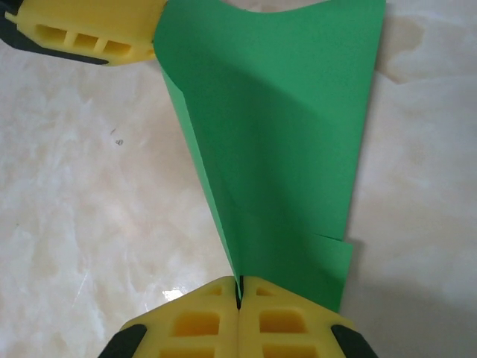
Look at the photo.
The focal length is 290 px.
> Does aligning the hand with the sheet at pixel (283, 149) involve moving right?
Yes.
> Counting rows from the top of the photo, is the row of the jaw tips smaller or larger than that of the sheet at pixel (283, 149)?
Larger.
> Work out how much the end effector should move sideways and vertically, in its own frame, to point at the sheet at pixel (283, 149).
Right 2 centimeters, up 3 centimeters.
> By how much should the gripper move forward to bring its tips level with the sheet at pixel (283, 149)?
About 4 centimeters.
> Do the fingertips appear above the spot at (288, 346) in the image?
Yes.
